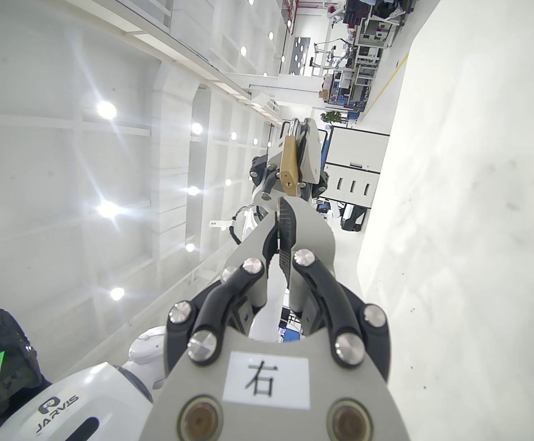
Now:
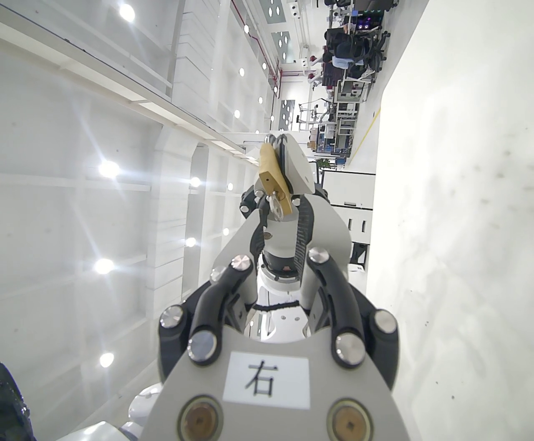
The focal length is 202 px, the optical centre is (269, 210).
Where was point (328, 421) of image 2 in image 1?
on the gripper
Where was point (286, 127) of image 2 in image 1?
[298, 70]
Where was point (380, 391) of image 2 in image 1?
on the gripper
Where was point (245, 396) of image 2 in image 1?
on the gripper
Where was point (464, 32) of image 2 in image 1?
out of view
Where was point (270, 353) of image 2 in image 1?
on the gripper
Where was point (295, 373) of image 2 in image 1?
on the gripper
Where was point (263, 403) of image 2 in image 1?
on the gripper
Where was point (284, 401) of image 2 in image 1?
on the gripper
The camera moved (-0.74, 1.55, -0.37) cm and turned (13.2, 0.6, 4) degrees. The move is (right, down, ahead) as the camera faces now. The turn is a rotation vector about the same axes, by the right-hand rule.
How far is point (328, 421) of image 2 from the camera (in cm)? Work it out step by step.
Same point in image 1: it moves with the camera, so can't triangulate
Estimated depth ≈ 4.3 cm
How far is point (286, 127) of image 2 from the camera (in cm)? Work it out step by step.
Same point in image 1: (298, 70)
Lens distortion: small
With the camera's turn undone = (298, 70) rotated by (-13.2, -0.6, -4) degrees = (285, 129)
Disparity in y = 129 - 127 = 2 px, too small to triangulate
Estimated depth ≈ 577.0 cm
